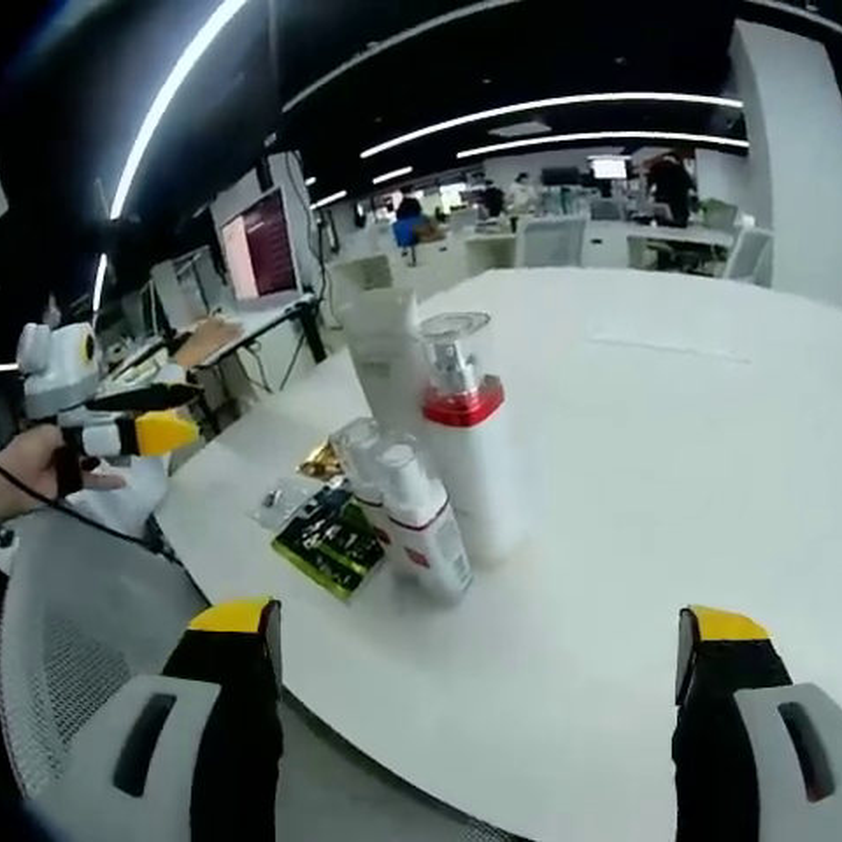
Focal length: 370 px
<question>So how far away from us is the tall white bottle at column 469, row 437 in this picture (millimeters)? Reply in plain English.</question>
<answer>The distance from the camera to the tall white bottle at column 469, row 437 is 187 mm.</answer>
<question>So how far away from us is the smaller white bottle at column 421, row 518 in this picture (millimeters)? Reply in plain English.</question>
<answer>The distance from the camera to the smaller white bottle at column 421, row 518 is 182 mm.</answer>
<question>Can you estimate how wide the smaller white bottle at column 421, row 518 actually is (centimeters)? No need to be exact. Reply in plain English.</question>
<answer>A gripper closing on the smaller white bottle at column 421, row 518 needs an opening of about 3 cm.</answer>
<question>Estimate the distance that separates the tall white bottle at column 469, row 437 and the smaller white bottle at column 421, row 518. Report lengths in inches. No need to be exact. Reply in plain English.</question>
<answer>Measured point to point, the tall white bottle at column 469, row 437 and the smaller white bottle at column 421, row 518 are 2 in apart.</answer>
